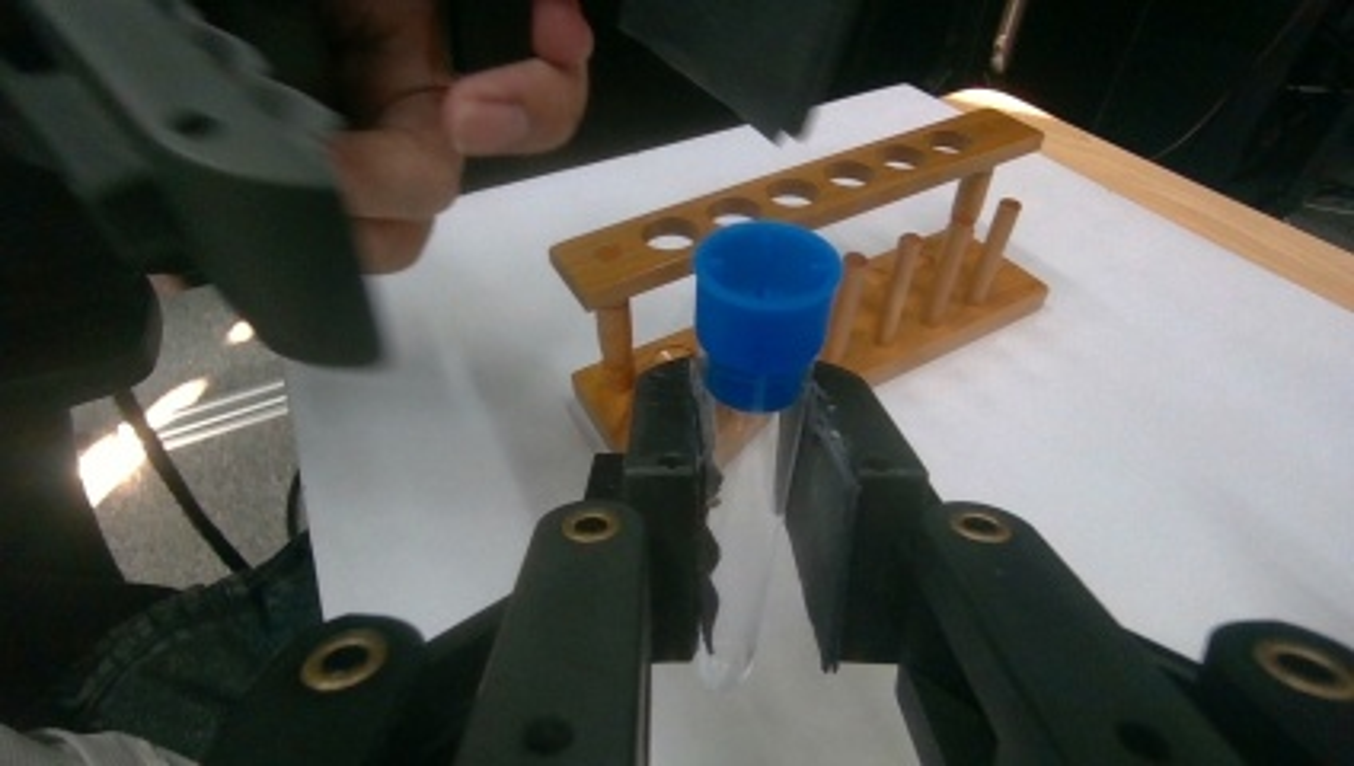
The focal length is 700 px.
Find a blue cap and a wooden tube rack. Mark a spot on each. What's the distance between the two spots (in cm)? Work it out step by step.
Blue cap: at (768, 266), depth ≈ 6.8 cm
Wooden tube rack: at (943, 295), depth ≈ 32.2 cm
Offset across the image ≈ 12.0 cm
Depth offset = 32.2 - 6.8 = 25.4 cm
Distance = sqrt(offset across the image^2 + depth offset^2) = sqrt(12.0^2 + 25.4^2) = 28.1 cm
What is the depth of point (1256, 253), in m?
0.429
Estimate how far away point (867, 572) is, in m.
0.076
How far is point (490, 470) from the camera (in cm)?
29.8
